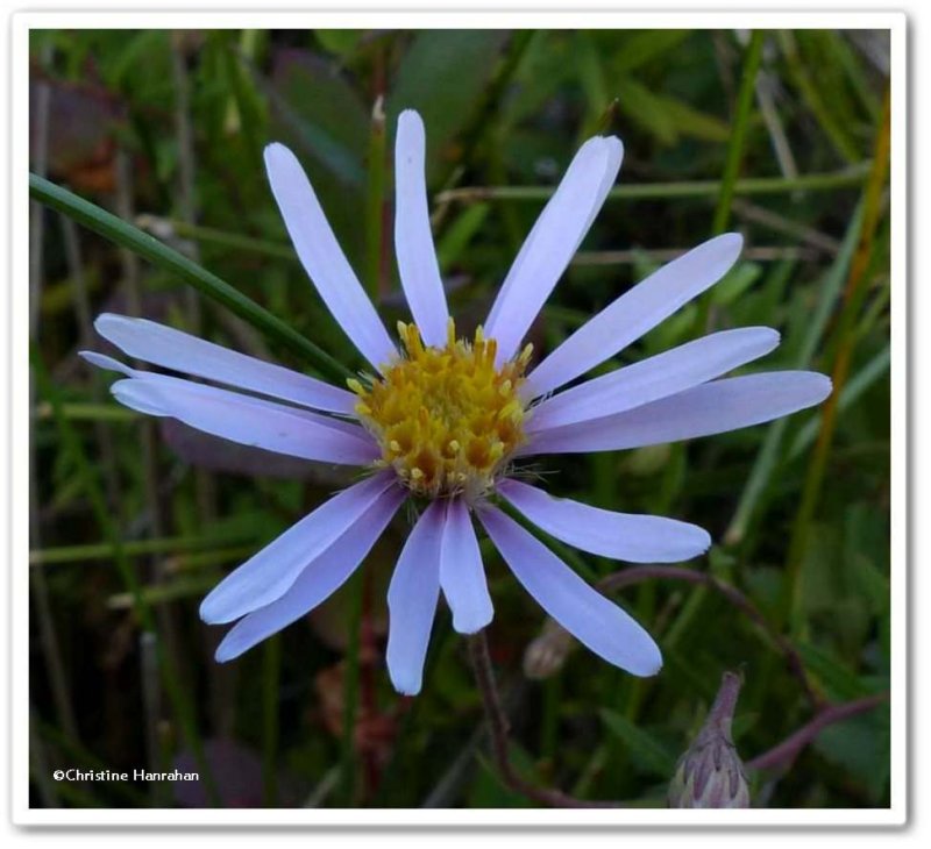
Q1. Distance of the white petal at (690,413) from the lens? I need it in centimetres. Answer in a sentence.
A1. The white petal at (690,413) is at a depth of 9 centimeters.

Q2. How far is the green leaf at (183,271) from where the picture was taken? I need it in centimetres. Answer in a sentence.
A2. The distance from the camera to the green leaf at (183,271) is 9 centimeters.

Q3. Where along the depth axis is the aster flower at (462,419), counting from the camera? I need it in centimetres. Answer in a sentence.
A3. From the viewpoint of this photo, the aster flower at (462,419) is 10 centimeters away.

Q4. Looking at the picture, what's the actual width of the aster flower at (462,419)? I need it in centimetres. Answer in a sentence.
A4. The real-world width of the aster flower at (462,419) is close to 3 centimeters.

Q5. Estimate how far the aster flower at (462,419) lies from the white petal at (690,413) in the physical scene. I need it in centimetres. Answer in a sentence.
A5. From the white petal at (690,413) to the aster flower at (462,419) it is 1 centimeter.

